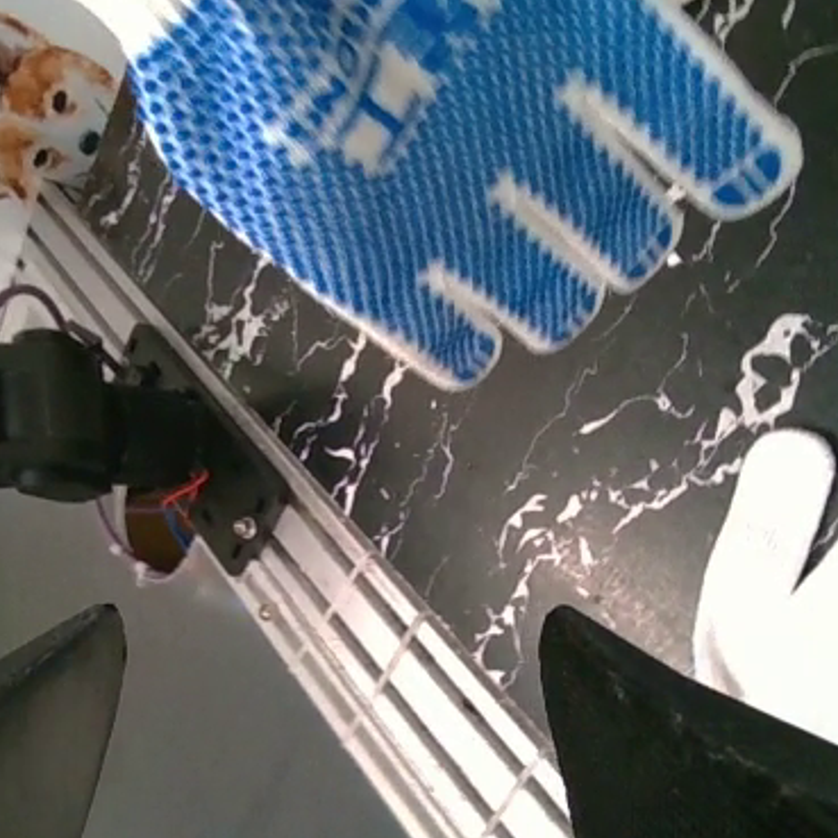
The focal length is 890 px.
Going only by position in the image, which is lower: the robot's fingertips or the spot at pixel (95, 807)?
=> the spot at pixel (95, 807)
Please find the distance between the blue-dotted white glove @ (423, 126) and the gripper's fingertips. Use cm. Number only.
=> 10.0
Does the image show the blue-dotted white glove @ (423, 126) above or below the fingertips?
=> above
